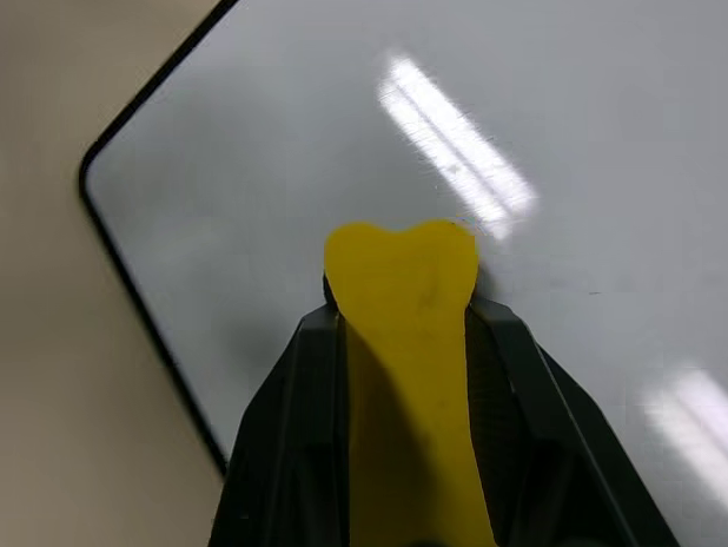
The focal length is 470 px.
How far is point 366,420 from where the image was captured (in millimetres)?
92

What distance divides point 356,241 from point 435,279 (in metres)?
0.018

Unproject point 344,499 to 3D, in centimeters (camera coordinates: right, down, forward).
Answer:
(-0.3, 3.3, 6.8)

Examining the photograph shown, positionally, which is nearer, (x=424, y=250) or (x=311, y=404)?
(x=311, y=404)

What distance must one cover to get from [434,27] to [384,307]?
0.247 feet

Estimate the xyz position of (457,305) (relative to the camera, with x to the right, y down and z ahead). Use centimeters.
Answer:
(1.9, 0.7, 9.4)

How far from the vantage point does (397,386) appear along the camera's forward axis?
0.092 meters

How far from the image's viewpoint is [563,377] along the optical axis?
7.2cm

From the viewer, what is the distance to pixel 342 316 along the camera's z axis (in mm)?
95

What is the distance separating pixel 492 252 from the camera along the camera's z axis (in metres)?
0.109

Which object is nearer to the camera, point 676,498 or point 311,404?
point 311,404

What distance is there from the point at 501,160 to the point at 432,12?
1.70 inches

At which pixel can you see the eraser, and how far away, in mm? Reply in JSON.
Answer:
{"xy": [402, 297], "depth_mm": 94}

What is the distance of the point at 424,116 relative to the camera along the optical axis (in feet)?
0.389

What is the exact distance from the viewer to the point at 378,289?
0.311 ft

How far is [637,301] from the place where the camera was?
0.099 meters
